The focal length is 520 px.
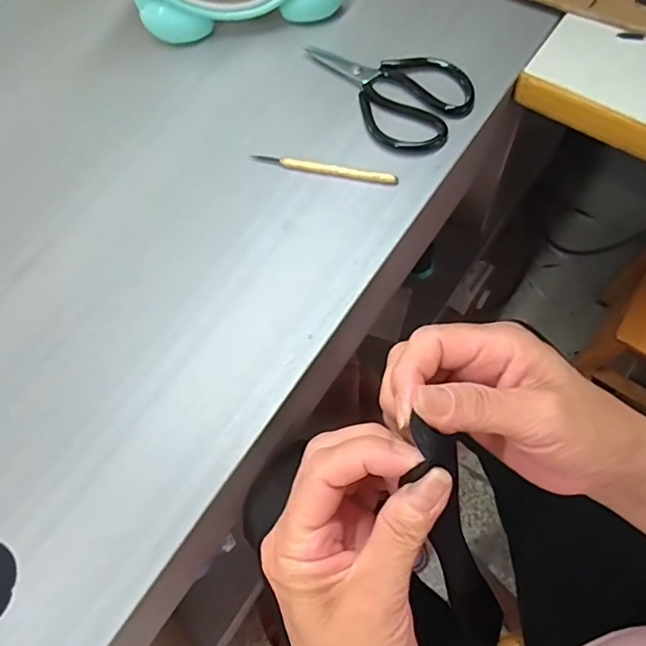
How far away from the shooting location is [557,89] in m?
0.500

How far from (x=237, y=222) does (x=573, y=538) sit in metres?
0.405

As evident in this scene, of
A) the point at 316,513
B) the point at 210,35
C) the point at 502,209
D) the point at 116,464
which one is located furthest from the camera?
the point at 502,209

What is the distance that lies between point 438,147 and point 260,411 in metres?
0.299

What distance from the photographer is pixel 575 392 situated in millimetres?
243

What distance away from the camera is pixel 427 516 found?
22.1 centimetres

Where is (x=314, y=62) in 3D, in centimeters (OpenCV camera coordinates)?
(-0.8, -27.3, 54.7)

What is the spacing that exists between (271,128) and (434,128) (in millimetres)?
161

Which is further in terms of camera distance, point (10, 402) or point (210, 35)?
point (210, 35)

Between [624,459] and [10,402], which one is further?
[10,402]

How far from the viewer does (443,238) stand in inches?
38.69

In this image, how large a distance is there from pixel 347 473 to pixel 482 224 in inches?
33.61

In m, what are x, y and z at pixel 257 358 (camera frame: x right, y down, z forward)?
(-0.057, 0.031, 0.454)

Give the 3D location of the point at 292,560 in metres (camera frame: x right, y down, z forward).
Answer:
(-0.013, 0.100, 0.220)

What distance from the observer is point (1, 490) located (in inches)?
17.05

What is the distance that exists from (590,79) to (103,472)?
56.4 centimetres

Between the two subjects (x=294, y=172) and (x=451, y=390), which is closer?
(x=451, y=390)

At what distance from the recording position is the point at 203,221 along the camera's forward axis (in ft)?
1.641

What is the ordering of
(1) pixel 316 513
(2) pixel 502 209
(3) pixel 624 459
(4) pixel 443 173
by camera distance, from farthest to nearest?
(2) pixel 502 209, (4) pixel 443 173, (3) pixel 624 459, (1) pixel 316 513

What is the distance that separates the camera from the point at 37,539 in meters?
0.415

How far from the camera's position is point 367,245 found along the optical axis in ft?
1.560

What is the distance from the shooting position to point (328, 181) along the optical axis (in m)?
0.499

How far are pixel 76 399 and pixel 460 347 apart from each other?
35.0 centimetres
